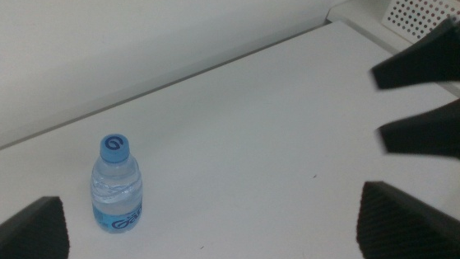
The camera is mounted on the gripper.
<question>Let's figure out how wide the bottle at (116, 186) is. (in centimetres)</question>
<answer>6.1 centimetres.</answer>
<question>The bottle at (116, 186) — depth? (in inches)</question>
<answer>17.7 inches.</answer>
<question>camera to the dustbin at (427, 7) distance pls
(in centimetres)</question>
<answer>89.2 centimetres.</answer>
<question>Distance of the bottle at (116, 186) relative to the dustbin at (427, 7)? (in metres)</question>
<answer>0.859 metres.</answer>
